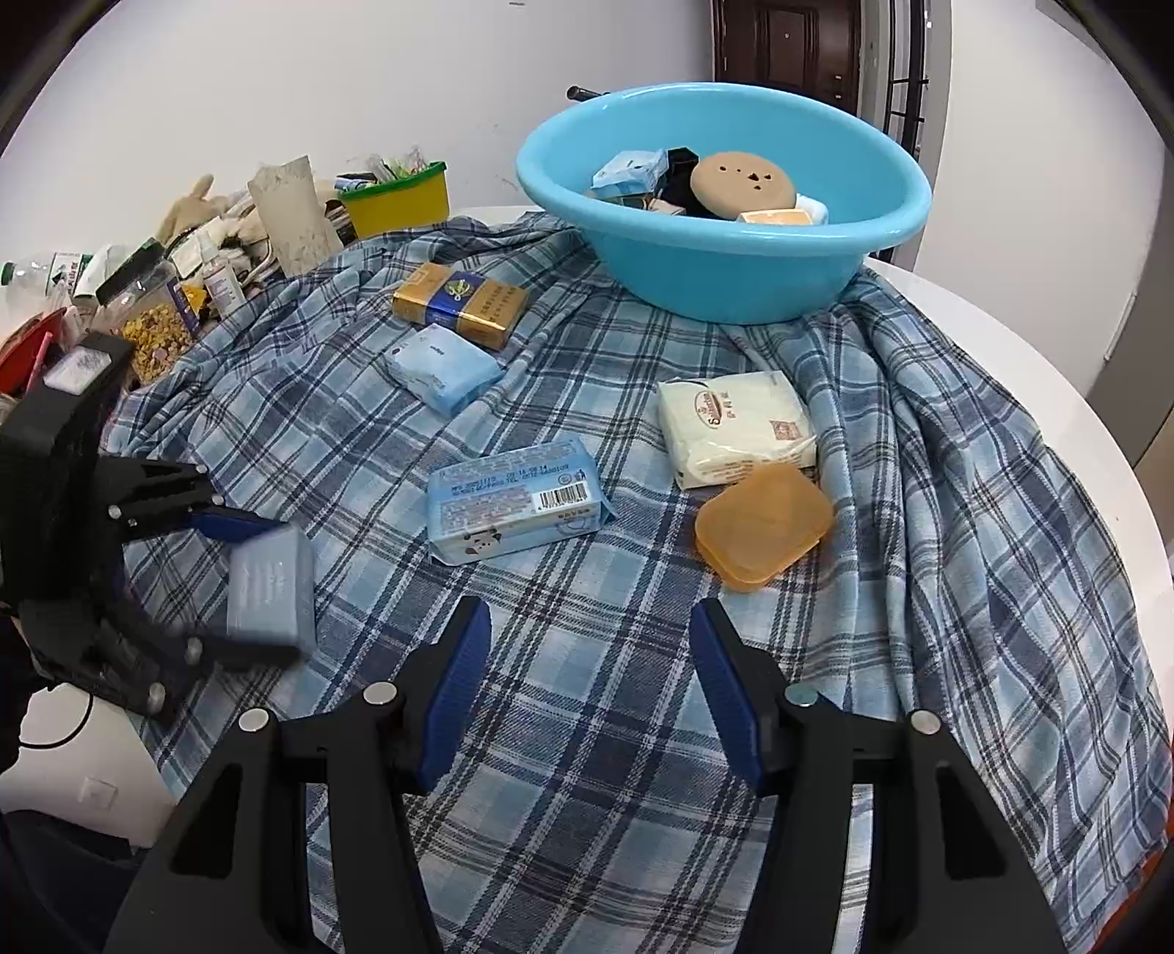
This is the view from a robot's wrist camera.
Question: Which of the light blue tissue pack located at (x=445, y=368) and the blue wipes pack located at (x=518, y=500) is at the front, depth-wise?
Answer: blue wipes pack

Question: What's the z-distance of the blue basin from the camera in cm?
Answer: 18.6

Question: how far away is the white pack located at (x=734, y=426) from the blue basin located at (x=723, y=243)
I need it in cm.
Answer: 9.1

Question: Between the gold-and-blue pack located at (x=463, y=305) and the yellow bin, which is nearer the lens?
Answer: gold-and-blue pack

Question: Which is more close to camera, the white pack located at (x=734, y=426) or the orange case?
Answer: orange case

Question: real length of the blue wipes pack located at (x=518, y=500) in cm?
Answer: 7.8

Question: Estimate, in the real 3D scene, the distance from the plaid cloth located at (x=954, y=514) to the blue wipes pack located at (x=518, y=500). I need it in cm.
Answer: 21.2

